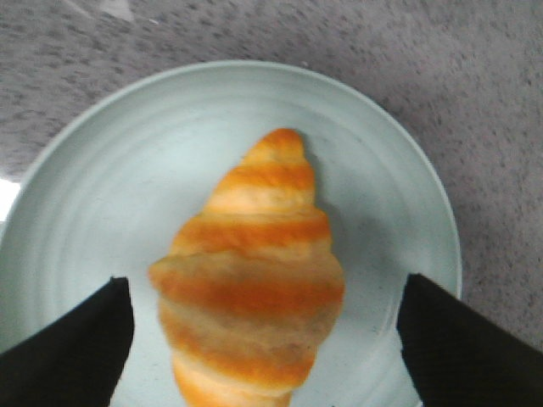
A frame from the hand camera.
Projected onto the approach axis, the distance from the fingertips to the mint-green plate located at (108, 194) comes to 7.5cm.
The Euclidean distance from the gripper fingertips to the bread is 5.1cm.
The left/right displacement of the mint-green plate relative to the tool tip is 7.5cm left.
